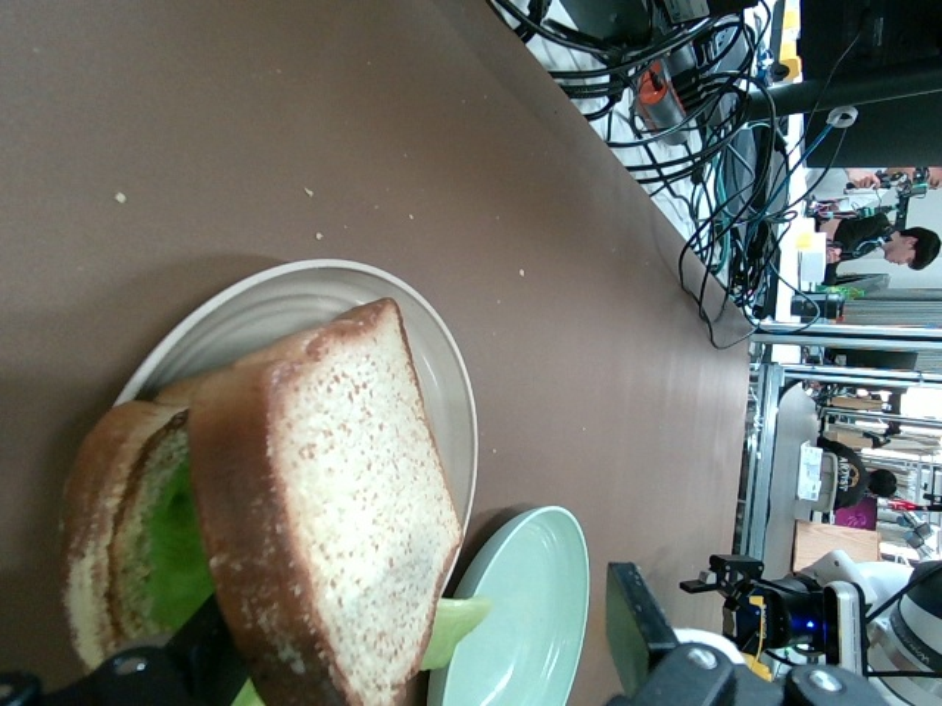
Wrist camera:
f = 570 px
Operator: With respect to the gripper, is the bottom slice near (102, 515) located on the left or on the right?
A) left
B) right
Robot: A
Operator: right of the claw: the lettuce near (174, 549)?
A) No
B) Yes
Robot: A
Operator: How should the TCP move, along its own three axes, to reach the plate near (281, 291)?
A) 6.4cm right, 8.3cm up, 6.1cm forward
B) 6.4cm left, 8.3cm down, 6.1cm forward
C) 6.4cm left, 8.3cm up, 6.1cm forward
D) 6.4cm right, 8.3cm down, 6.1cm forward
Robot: C
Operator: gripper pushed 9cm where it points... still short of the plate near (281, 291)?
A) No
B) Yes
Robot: A
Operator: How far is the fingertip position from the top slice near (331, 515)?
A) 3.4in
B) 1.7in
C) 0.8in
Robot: B
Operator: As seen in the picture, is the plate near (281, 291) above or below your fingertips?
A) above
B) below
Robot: A
